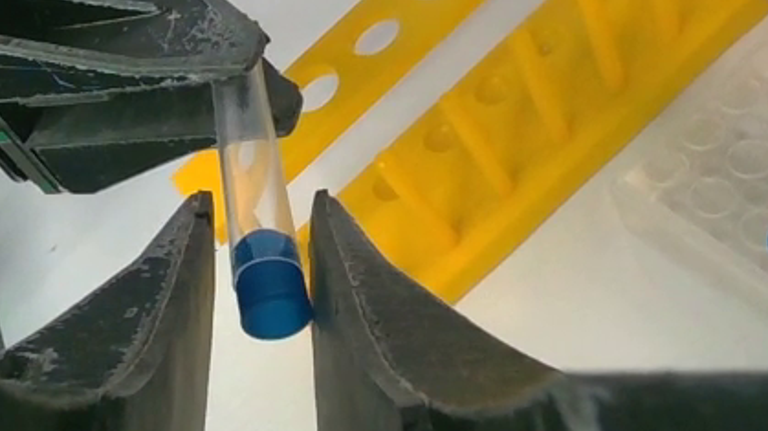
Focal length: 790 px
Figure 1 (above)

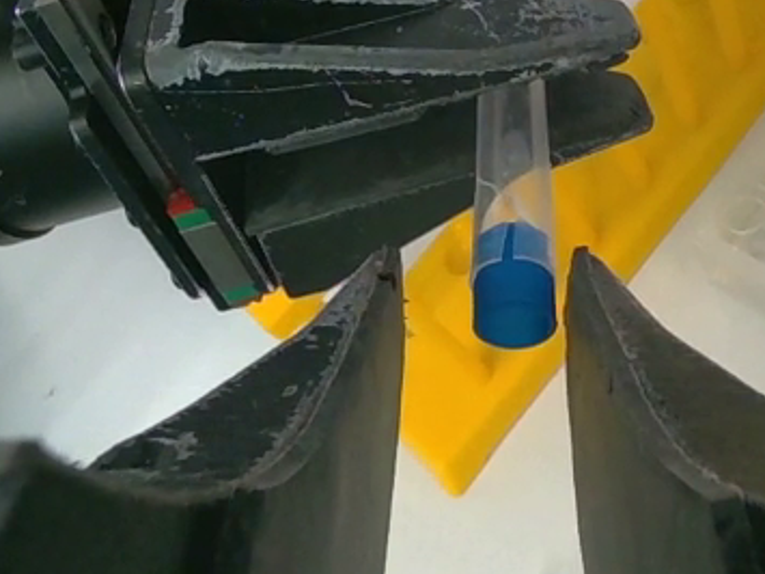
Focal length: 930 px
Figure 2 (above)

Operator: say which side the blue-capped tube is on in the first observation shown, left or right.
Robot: left
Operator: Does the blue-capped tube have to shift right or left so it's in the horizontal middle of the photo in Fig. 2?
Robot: left
